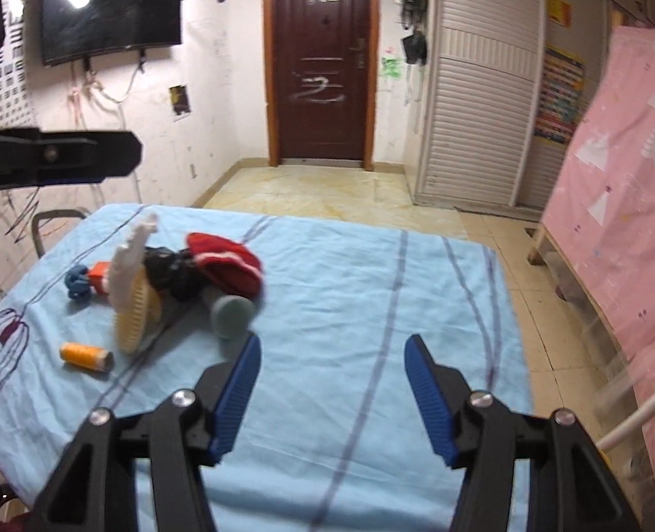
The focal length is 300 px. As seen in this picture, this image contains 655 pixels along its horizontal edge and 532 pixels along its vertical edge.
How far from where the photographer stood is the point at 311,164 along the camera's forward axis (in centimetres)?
256.1

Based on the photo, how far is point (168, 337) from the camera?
21.2 centimetres

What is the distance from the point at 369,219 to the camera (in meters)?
1.833

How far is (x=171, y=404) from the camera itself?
7.0 cm

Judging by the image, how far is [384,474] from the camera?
138mm

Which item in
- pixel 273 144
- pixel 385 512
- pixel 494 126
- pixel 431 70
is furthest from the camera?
pixel 273 144

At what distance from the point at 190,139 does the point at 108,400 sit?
1947 mm

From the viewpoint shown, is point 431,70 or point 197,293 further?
point 431,70

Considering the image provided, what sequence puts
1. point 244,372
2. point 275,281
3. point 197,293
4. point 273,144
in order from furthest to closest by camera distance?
point 273,144 > point 275,281 > point 197,293 > point 244,372

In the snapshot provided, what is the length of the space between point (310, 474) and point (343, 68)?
2.545 metres

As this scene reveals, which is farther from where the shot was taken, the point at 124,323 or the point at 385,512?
the point at 124,323

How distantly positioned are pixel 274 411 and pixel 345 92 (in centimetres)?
249.4

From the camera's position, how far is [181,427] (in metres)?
0.063

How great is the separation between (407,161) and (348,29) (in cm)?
119.2

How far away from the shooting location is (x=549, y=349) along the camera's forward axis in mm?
1030

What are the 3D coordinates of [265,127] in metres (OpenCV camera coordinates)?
(-0.533, -1.187, 2.368)

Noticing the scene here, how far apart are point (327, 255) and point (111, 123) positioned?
4.413ft

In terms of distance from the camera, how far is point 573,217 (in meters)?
1.083

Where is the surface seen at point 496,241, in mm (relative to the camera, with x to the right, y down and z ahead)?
(1047, -152, 1668)

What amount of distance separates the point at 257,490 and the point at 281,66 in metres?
2.620

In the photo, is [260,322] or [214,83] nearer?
[260,322]

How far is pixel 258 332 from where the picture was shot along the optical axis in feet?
0.726

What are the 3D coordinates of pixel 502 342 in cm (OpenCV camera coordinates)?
(13.9, 6.0, 20.6)
